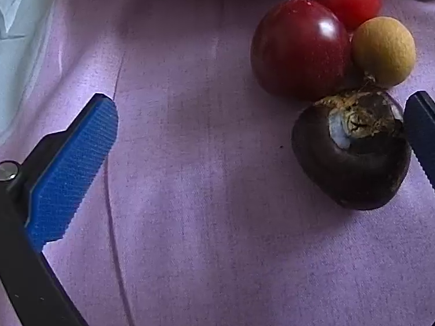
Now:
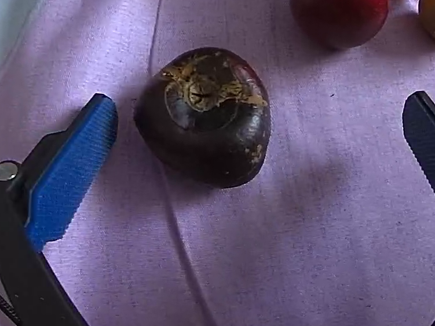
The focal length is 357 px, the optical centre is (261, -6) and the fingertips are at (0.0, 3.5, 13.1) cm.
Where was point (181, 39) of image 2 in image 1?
[132, 104]
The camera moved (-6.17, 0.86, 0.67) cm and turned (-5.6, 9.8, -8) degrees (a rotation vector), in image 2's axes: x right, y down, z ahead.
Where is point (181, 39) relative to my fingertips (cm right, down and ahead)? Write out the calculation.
Match in image 1: (132, 104)
Lens distortion: too large to triangulate
Depth: about 14.1 cm
Right of the camera = (x - centre x) * depth / focal length = (181 - 261) * 14.1 / 357 = -3.2 cm
Down from the camera = (y - centre y) * depth / focal length = (39 - (-6)) * 14.1 / 357 = 1.8 cm
From the fingertips = (right, down, depth) - fingertips = (-3.2, 1.8, 14.1) - (0.0, 3.5, 13.1) = (-3.2, -1.7, 1.0) cm
Is that point where the fingertips would close? maybe
